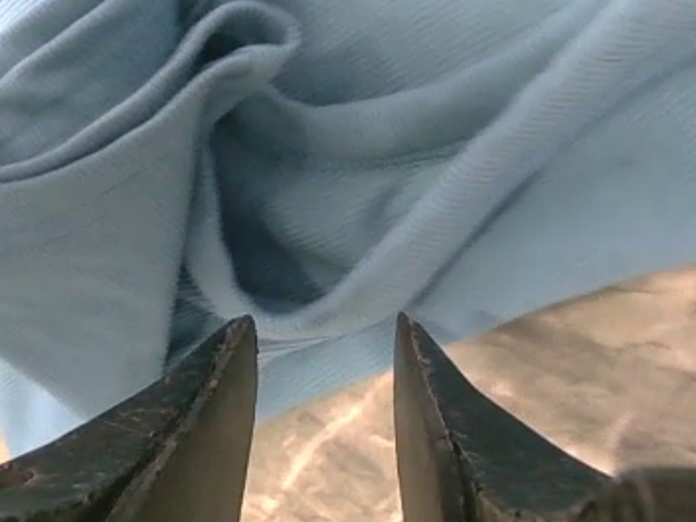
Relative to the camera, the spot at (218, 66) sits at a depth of 15.7 centimetres.
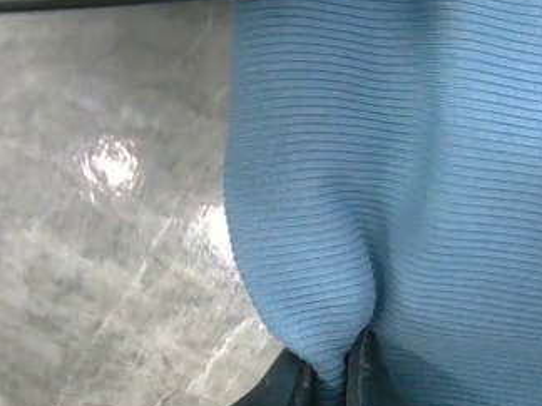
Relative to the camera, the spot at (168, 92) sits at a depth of 16.6 centimetres.
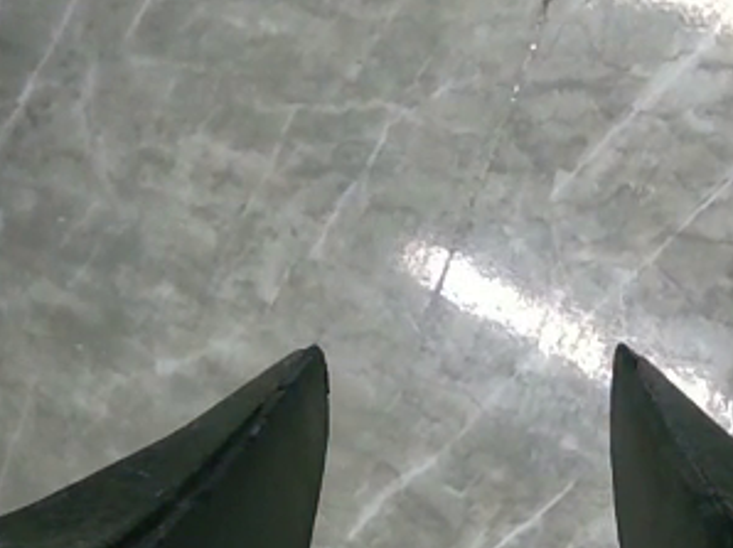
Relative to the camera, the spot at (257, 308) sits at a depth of 30.0 centimetres.
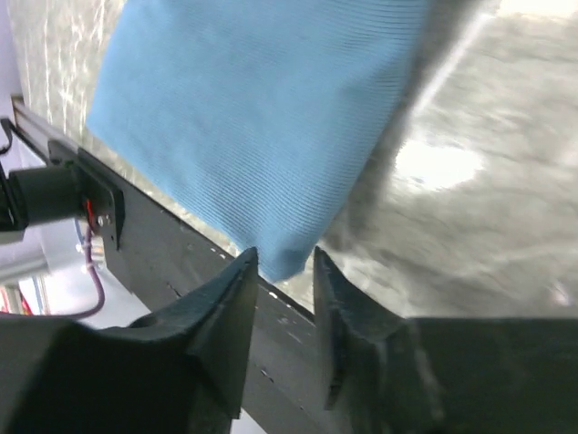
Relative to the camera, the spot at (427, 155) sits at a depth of 13.9 centimetres.
